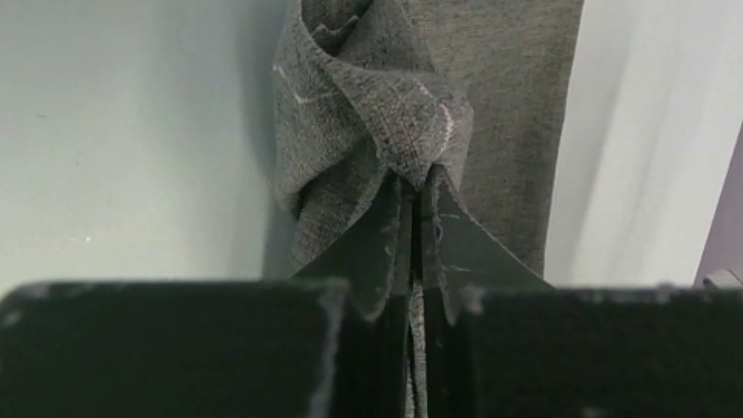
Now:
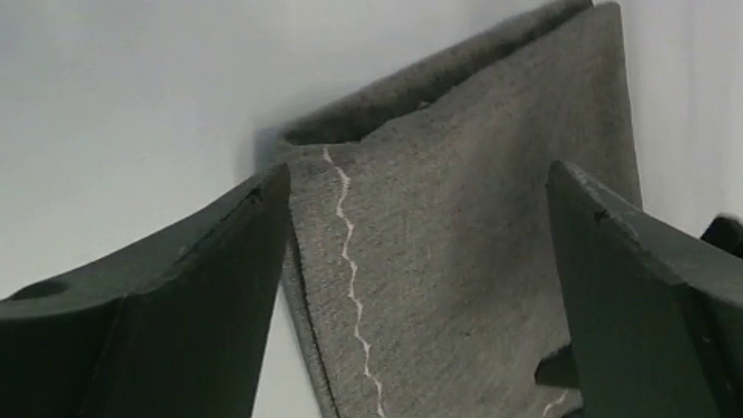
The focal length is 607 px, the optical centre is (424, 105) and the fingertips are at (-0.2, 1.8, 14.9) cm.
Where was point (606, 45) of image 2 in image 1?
[554, 36]
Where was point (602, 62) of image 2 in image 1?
[545, 55]
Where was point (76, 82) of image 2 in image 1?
out of view
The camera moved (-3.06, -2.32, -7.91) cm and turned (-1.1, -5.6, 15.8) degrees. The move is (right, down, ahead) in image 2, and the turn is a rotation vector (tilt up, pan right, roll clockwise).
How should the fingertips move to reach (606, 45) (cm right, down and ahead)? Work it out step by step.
Match in image 1: (554, 36)
Lens distortion: small
Corrected for the turn = (554, 36) rotated by (1.1, 5.6, -15.8) degrees = (591, -20)
Parallax in y = -20 − 45 = -65 px
Pixels from centre = -20 − 105 = -125 px
Depth = (focal length × move down − pixels from centre × move ahead) ÷ parallax = (607 × (-2.32) − (-125) × (-7.91)) ÷ (-65) = (-1408.24 − 988.75) ÷ (-65) = -2396.99 ÷ (-65) = 36.9 cm
Right of the camera = (x − centre x) × depth ÷ focal length = (606 − 424) × 36.9 ÷ 607 = 11.1 cm
Down from the camera = (y − centre y) × depth ÷ focal length = (45 − 105) × 36.9 ÷ 607 = -3.6 cm
Offset = (right, down, depth) − fingertips = (11.1, -3.6, 36.9) − (-0.2, 1.8, 14.9) = (11.3, -5.4, 22.0) cm
Between the fingers? no
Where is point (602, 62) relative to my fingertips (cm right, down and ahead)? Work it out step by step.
Match in image 1: (545, 55)
Lens distortion: small
Corrected for the turn = (545, 55) rotated by (1.1, 5.6, -15.8) degrees = (587, 2)
Parallax in y = 2 − 62 = -60 px
Pixels from centre = 2 − 105 = -103 px
Depth = (focal length × move down − pixels from centre × move ahead) ÷ parallax = (607 × (-2.32) − (-103) × (-7.91)) ÷ (-60) = (-1408.24 − 814.73) ÷ (-60) = -2222.97 ÷ (-60) = 37.0 cm
Right of the camera = (x − centre x) × depth ÷ focal length = (602 − 424) × 37.0 ÷ 607 = 10.9 cm
Down from the camera = (y − centre y) × depth ÷ focal length = (62 − 105) × 37.0 ÷ 607 = -2.6 cm
Offset = (right, down, depth) − fingertips = (10.9, -2.6, 37.0) − (-0.2, 1.8, 14.9) = (11.1, -4.4, 22.1) cm
Between the fingers? no
